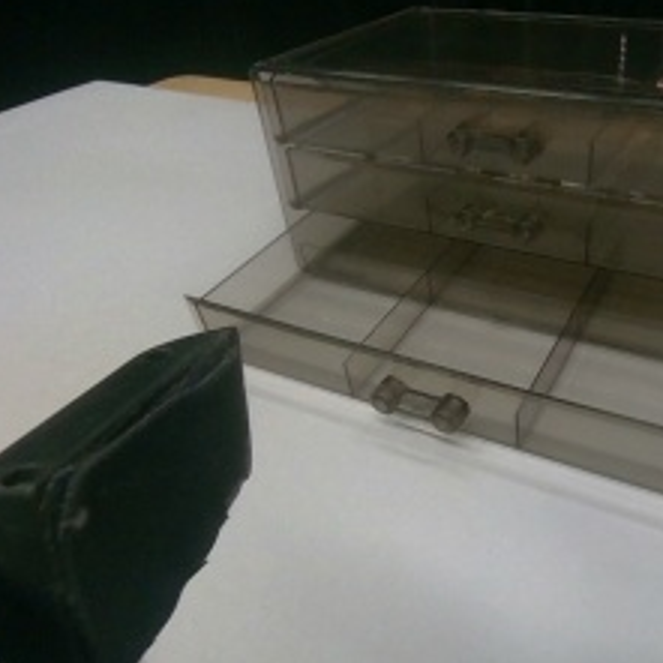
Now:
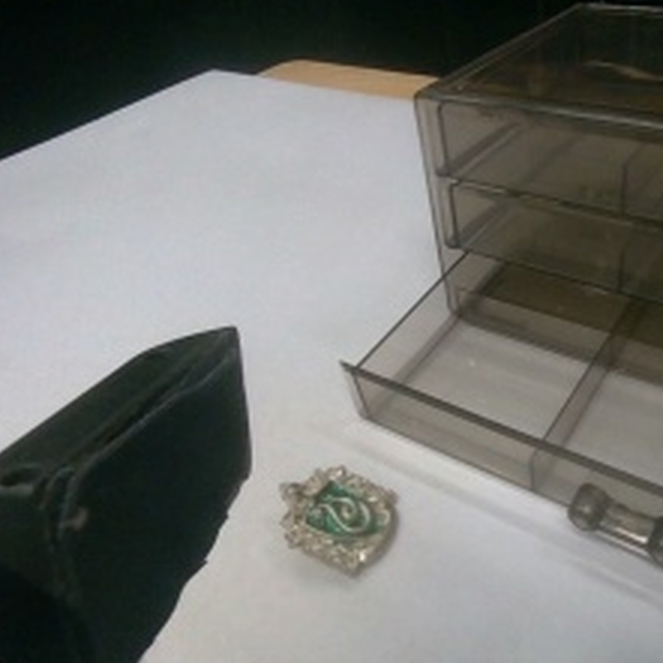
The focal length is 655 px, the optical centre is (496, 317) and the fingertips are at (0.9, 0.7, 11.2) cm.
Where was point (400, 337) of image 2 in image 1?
[245, 277]
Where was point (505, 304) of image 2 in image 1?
[343, 254]
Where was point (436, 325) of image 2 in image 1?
[284, 277]
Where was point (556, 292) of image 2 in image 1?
[387, 244]
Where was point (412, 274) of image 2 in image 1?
[265, 236]
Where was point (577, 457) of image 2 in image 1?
[379, 352]
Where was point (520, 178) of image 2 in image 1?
[342, 138]
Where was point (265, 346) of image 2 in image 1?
[126, 302]
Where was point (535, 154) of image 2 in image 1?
[354, 118]
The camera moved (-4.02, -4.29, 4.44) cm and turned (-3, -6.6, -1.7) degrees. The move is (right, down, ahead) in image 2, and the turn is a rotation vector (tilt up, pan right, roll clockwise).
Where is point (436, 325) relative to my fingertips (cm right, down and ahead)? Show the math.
Match in image 1: (284, 277)
Lens distortion: small
With the camera's turn undone = (284, 277) rotated by (3, 6.6, 1.7) degrees = (366, 239)
Parallax in y = 239 − 325 = -86 px
Pixels from centre = 239 − 317 = -78 px
Depth = (focal length × move down − pixels from centre × move ahead) / parallax = (655 × (-4.29) − (-78) × 4.44) / (-86) = (-2809.95 − (-346.32)) / (-86) = -2463.63 / (-86) = 28.6 cm
Right of the camera = (x − centre x) × depth / focal length = (436 − 496) × 28.6 / 655 = -2.6 cm
Down from the camera = (y − centre y) × depth / focal length = (325 − 317) × 28.6 / 655 = 0.3 cm
Offset = (right, down, depth) − fingertips = (-2.6, 0.3, 28.6) − (0.9, 0.7, 11.2) = (-3.5, -0.4, 17.4) cm
Between the fingers? no
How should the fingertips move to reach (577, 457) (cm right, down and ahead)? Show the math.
Match in image 1: (379, 352)
Lens distortion: small
With the camera's turn undone = (379, 352) rotated by (3, 6.6, 1.7) degrees = (455, 315)
Parallax in y = 315 − 457 = -142 px
Pixels from centre = 315 − 317 = -2 px
Depth = (focal length × move down − pixels from centre × move ahead) / parallax = (655 × (-4.29) − (-2) × 4.44) / (-142) = (-2809.95 − (-8.88)) / (-142) = -2801.07 / (-142) = 19.7 cm
Right of the camera = (x − centre x) × depth / focal length = (577 − 496) × 19.7 / 655 = 2.4 cm
Down from the camera = (y − centre y) × depth / focal length = (457 − 317) × 19.7 / 655 = 4.2 cm
Offset = (right, down, depth) − fingertips = (2.4, 4.2, 19.7) − (0.9, 0.7, 11.2) = (1.5, 3.5, 8.5) cm
Between the fingers? no
